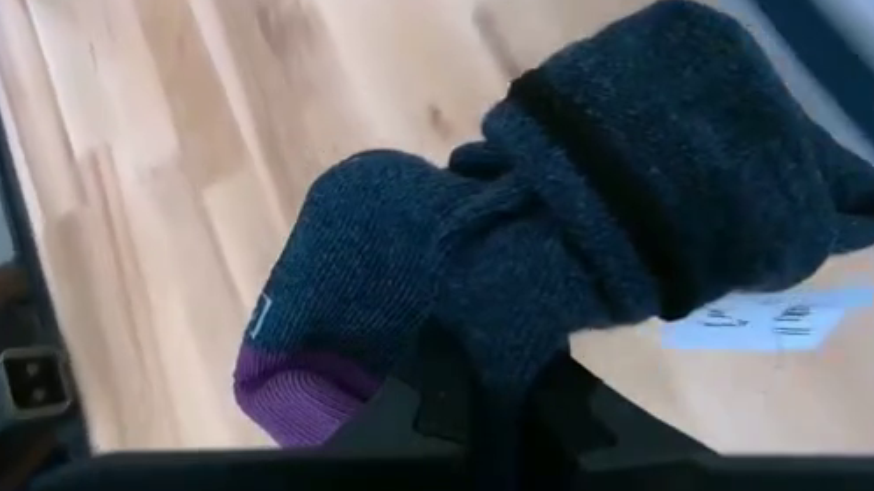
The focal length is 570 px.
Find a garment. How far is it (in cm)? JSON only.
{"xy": [655, 192], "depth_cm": 8.8}
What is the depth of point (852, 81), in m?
0.267
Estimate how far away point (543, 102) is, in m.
0.093
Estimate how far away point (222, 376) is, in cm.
37.8
